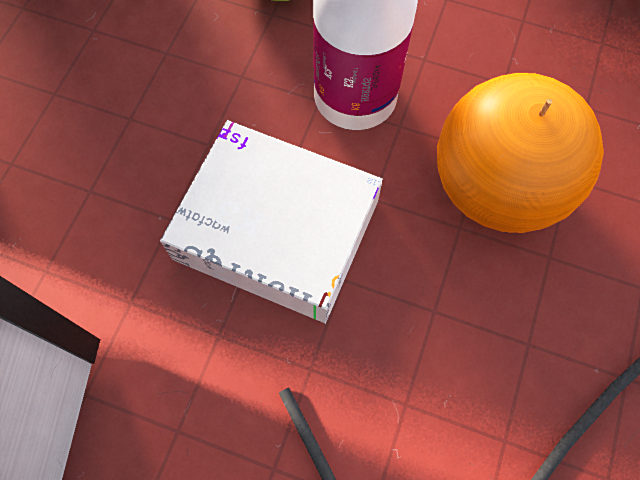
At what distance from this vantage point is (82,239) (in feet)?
1.086

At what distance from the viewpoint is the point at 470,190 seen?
0.952 feet

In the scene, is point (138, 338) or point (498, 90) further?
point (138, 338)

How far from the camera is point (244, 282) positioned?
1.003 ft

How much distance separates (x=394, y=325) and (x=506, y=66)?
0.578ft

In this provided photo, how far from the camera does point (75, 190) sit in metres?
0.341

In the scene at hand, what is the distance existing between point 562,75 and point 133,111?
0.841 feet

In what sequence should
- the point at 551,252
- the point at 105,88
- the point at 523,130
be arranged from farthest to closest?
the point at 105,88, the point at 551,252, the point at 523,130

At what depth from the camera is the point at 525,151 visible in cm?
27.2

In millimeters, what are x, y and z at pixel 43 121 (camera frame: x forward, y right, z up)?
(357, -161, 69)

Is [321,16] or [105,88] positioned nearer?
[321,16]

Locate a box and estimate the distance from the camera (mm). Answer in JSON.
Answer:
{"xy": [273, 220], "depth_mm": 303}

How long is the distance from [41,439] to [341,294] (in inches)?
6.01

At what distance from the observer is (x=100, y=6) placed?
0.388m

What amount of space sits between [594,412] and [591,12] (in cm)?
24.8

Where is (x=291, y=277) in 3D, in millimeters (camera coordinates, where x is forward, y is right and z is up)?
(293, -14, -18)

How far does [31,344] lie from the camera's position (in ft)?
0.776

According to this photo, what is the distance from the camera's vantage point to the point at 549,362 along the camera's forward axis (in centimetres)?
30.8
